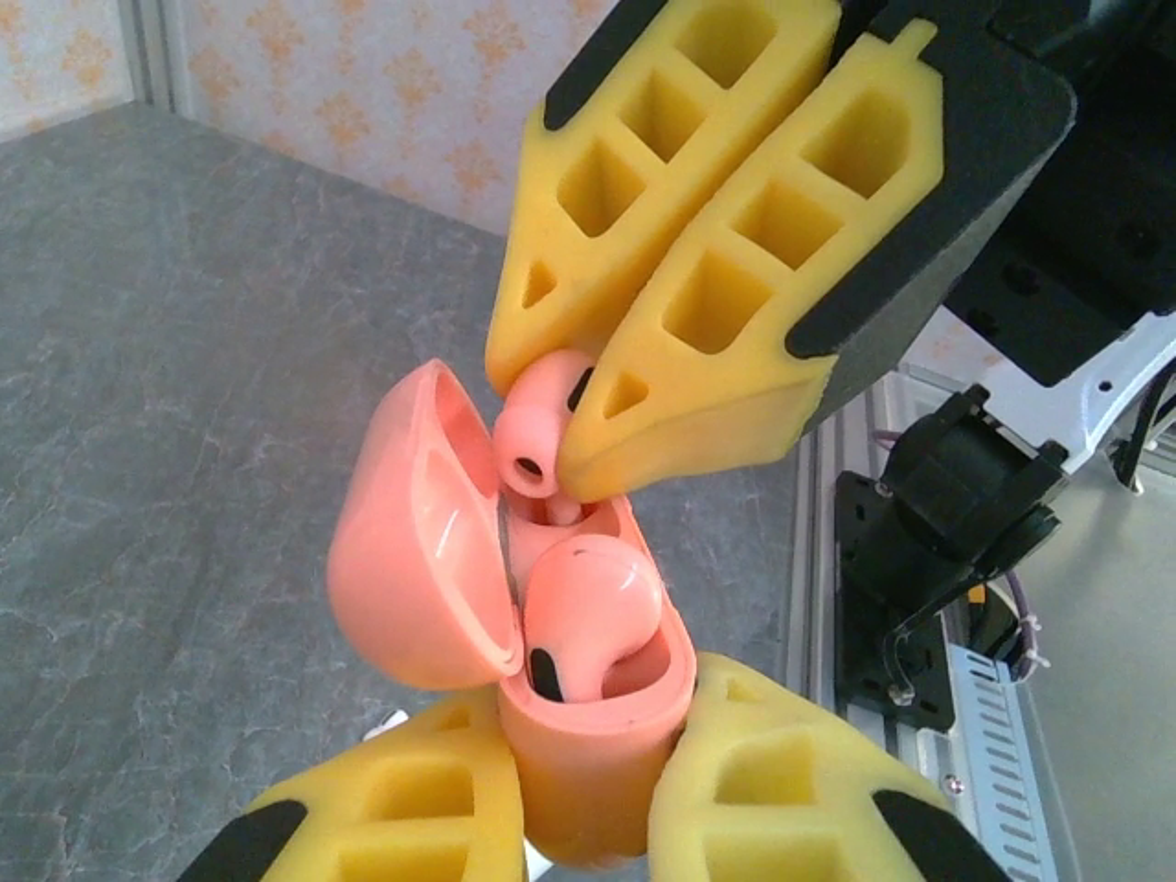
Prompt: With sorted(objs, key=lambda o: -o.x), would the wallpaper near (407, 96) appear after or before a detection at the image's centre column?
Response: after

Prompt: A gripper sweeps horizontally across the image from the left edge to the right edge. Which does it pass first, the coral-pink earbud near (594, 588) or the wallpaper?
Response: the wallpaper

